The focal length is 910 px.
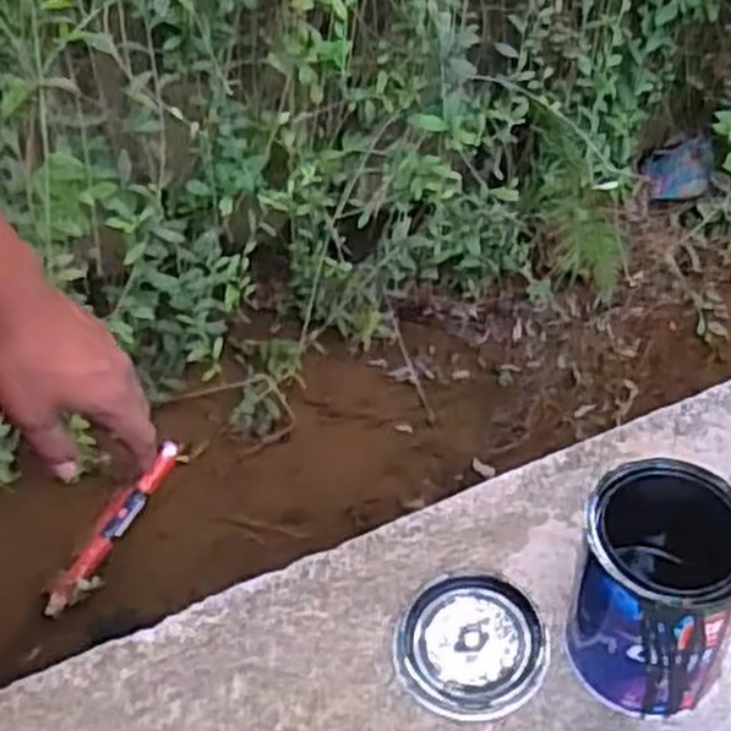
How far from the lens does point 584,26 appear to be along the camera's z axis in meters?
1.65

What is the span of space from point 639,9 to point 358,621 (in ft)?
4.96

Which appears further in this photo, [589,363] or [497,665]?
[589,363]

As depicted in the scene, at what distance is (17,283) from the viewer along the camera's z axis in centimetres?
58.6

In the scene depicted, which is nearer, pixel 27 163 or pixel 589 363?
pixel 27 163

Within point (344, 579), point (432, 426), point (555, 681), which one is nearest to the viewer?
point (555, 681)

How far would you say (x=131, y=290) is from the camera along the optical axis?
1577 millimetres

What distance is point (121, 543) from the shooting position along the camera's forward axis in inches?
65.45

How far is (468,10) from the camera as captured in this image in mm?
1449

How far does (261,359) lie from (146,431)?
1.09m

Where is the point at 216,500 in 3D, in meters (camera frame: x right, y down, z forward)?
(-0.244, 0.220, 1.670)

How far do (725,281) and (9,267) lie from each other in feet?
5.91

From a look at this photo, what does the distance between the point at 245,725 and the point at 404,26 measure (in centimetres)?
116.9

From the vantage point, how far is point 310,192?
5.238ft

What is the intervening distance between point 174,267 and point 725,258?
4.109 ft

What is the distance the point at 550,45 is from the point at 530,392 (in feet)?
2.23

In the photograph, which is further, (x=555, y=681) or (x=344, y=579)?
(x=344, y=579)

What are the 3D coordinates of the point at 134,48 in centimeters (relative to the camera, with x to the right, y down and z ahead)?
(-31.6, -44.2, 127.4)

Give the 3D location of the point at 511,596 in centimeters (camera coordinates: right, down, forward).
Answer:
(10.6, 16.2, 66.7)

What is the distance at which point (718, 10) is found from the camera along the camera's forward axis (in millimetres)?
1865

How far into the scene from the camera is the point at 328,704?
2.051ft

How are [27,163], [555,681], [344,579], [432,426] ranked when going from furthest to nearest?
[432,426], [27,163], [344,579], [555,681]

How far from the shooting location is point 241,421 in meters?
1.73
